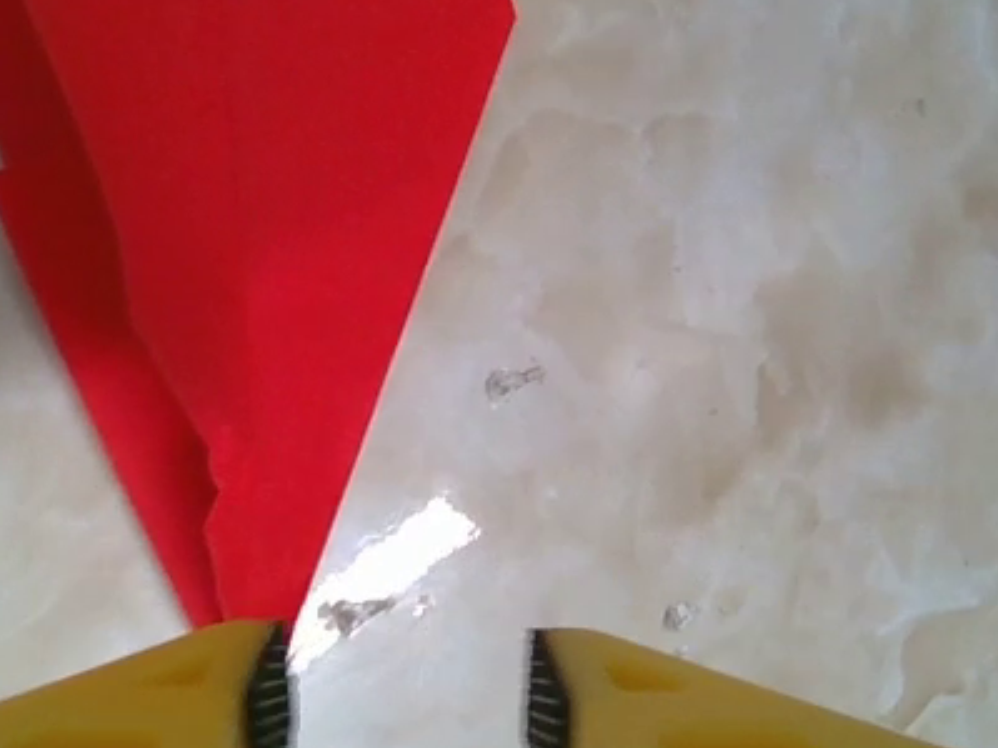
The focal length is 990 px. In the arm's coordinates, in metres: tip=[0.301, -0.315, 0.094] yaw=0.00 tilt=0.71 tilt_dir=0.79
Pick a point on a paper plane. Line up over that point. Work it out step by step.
Paper plane: pixel (243, 78)
Spot straight below the gripper: (161, 533)
Offset right in the picture ~ 0.013 m
Offset up in the picture ~ 0.076 m
Picture right, in the arm's axes = (cos(yaw), sin(yaw)) = (cos(0.00), sin(0.00)) = (1.000, 0.000)
Picture up, in the arm's axes = (-sin(yaw), cos(yaw)) = (0.000, 1.000)
Move = offset right * picture right + offset up * picture up = 0.013 * (1.000, 0.000) + 0.076 * (0.000, 1.000) = (0.013, 0.076) m
New position = tip + move = (0.301, -0.315) + (0.013, 0.076) = (0.314, -0.239) m
Distance to move = sqrt(0.013**2 + 0.076**2) = 0.077 m
Lined up before moving (within 0.02 m)? 0.077 >= 0.02, so no
